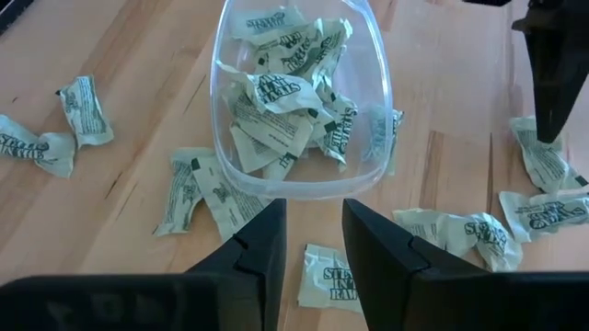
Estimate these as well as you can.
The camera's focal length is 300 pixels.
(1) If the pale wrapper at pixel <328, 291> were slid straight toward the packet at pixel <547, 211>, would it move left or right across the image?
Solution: right
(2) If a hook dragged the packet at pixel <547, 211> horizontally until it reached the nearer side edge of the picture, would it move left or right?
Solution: right
